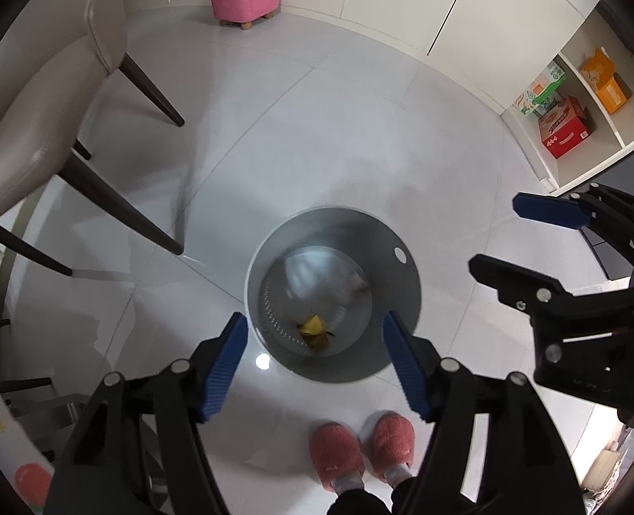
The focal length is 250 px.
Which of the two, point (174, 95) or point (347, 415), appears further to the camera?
point (174, 95)

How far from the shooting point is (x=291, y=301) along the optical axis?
53.2cm

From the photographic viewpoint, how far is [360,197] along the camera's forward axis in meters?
0.632

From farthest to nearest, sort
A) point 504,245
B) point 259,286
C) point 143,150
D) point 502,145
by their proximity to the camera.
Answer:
point 502,145 → point 504,245 → point 143,150 → point 259,286

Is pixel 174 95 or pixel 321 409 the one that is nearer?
pixel 321 409

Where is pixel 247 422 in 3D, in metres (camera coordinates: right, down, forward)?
(-0.166, 0.401, 0.501)

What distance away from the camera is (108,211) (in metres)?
0.290

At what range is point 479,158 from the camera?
2.364 feet

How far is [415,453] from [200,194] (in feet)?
3.010

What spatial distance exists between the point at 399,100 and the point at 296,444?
1.094m

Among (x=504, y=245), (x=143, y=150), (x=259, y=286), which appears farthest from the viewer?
(x=504, y=245)

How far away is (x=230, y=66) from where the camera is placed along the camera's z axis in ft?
2.305

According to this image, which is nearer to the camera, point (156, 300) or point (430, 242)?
point (156, 300)

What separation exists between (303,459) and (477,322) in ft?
1.970

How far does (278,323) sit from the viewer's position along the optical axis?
520 mm

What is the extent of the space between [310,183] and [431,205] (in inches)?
13.58

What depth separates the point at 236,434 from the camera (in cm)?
49.0

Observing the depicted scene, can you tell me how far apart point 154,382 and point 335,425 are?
1.863 ft

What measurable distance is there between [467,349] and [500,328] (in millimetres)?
148

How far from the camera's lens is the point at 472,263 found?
10.9 centimetres

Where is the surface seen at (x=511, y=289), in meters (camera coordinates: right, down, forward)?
(0.091, 0.016, 0.092)

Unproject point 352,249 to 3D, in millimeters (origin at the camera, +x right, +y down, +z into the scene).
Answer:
(69, -16, 490)

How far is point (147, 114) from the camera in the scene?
631 millimetres
